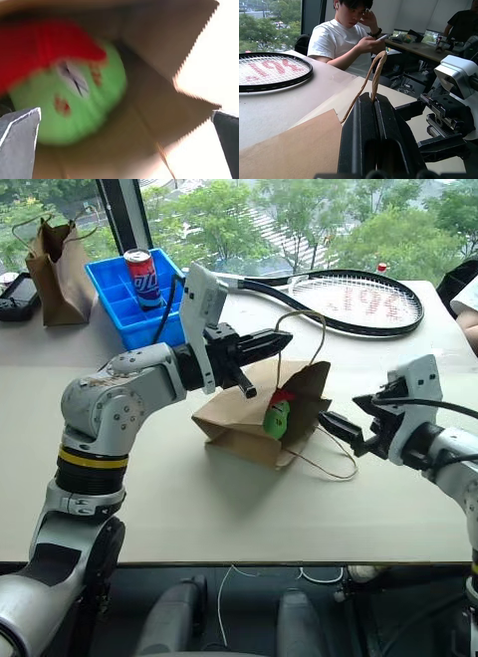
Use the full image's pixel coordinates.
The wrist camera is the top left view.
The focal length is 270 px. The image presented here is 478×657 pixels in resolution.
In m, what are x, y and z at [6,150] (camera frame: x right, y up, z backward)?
(-0.029, -0.016, -0.068)

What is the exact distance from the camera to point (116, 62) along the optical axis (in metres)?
0.21

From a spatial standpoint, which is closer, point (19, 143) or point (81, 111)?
point (19, 143)

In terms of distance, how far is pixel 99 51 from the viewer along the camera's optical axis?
201 millimetres

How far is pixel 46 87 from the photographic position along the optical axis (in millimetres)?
188

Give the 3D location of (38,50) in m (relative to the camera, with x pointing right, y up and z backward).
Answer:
(-0.050, 0.024, -0.165)

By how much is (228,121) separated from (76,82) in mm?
121

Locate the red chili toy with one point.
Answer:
(21, 52)

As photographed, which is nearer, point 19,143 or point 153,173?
point 19,143

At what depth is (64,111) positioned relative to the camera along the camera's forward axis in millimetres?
191

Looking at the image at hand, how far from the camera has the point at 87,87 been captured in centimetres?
19.6

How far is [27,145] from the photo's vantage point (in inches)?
3.39

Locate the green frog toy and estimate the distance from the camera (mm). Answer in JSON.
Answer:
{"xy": [71, 100], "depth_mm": 192}

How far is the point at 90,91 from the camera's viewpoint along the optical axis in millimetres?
197

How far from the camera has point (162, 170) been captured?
17.8 cm

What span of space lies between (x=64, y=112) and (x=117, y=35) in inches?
3.15
